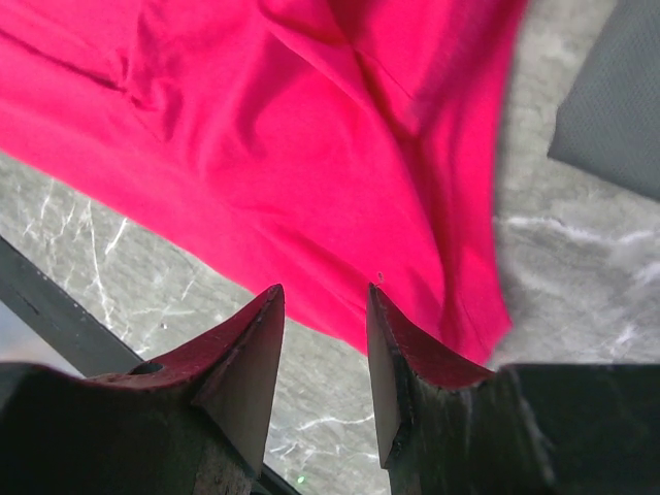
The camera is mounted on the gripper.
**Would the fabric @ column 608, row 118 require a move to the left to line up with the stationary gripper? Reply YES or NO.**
YES

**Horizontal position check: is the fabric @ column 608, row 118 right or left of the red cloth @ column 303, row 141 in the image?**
right

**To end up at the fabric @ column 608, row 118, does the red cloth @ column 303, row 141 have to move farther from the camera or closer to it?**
closer

